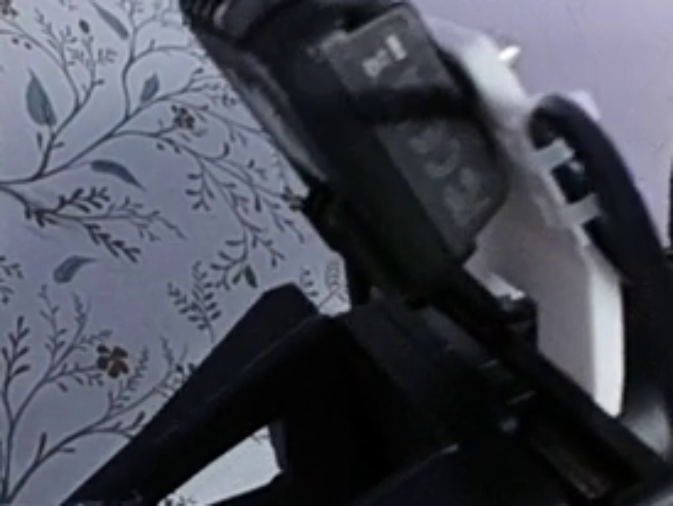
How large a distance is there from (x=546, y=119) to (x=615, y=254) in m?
0.025

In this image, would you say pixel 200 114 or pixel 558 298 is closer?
pixel 558 298

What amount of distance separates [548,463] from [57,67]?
0.304m

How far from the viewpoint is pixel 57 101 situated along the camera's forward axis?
349 millimetres

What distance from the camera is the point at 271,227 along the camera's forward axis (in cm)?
41.7

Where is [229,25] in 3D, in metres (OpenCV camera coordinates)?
(-0.013, -0.029, 0.104)

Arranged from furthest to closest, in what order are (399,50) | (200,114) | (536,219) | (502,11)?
(502,11), (200,114), (536,219), (399,50)

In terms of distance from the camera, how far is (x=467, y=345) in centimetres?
15.7

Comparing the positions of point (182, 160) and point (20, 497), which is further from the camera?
point (182, 160)

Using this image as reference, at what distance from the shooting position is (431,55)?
109 millimetres

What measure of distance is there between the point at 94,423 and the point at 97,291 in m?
0.056

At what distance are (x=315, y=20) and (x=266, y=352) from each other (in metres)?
0.081

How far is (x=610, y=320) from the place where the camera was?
0.436 ft

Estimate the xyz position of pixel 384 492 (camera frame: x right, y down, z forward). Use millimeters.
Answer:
(8, 38, 130)

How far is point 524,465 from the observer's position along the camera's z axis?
12.9 centimetres

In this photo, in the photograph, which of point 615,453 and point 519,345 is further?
point 519,345

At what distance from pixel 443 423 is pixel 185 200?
0.261m

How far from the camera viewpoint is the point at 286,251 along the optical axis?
414 mm

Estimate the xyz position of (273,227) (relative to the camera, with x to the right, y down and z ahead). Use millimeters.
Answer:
(-31, -13, 419)

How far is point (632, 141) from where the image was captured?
66.1 cm

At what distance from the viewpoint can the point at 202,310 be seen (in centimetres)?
34.3

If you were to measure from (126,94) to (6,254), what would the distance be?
13.4cm

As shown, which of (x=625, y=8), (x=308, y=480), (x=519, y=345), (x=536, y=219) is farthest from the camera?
(x=625, y=8)
